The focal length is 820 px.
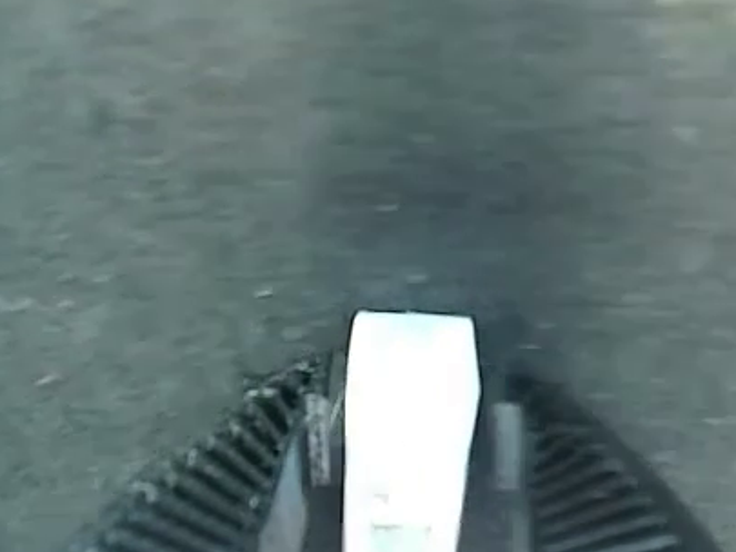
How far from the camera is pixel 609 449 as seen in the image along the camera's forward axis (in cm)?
10.5

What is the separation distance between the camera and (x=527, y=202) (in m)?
0.102

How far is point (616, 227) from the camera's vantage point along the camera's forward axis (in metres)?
0.103

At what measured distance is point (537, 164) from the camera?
0.099 m

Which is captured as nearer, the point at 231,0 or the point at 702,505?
the point at 231,0

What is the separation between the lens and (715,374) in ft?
0.380

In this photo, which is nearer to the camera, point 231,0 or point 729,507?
point 231,0

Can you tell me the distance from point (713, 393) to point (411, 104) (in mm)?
63

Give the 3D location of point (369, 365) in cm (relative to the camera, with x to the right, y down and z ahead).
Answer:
(0.0, 1.2, 11.1)

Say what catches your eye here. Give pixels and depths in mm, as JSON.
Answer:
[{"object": "white block", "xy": [400, 496], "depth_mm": 115}]

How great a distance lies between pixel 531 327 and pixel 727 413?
0.112ft

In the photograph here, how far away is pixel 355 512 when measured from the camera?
11.7 cm

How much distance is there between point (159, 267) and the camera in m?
0.112

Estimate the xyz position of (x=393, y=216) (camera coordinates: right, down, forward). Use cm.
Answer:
(0.3, -0.8, 10.4)

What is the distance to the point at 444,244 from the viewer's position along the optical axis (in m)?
0.106

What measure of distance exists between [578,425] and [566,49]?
51 millimetres

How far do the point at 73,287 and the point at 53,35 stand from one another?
0.036 m
